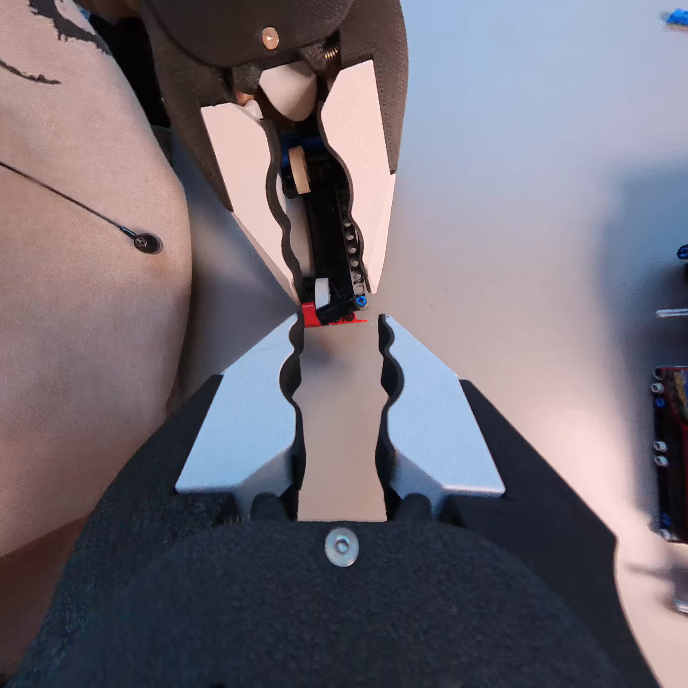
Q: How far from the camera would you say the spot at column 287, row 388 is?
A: Its depth is about 8.8 cm.
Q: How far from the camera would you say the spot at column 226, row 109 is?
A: Its depth is about 12.0 cm.
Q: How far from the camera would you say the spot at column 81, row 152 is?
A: Its depth is about 14.5 cm.
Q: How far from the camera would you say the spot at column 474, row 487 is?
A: Its depth is about 6.3 cm.
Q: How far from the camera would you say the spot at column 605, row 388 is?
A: Its depth is about 16.8 cm.
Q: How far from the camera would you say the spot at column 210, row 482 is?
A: Its depth is about 6.3 cm.
